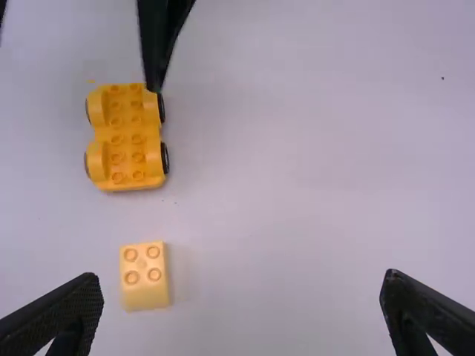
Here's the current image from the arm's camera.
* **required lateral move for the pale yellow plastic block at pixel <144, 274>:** left
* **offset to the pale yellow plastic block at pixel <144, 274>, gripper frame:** left: 6.8 cm, down: 7.6 cm, forward: 8.6 cm
